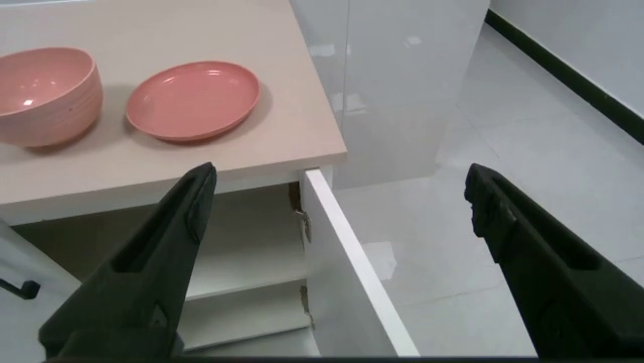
1. Estimate the real-world distance between the white cabinet door at (351, 292) and the point at (424, 333).
[1] 44 cm [2] 77 cm
[2] 77 cm
2. Estimate the real-world distance between the point at (23, 87) and the point at (471, 38).
[1] 53 cm [2] 209 cm [3] 105 cm [4] 415 cm
[3] 105 cm
3. Estimate the real-world distance between the point at (136, 128) and the point at (592, 185).
[1] 243 cm [2] 160 cm
[2] 160 cm
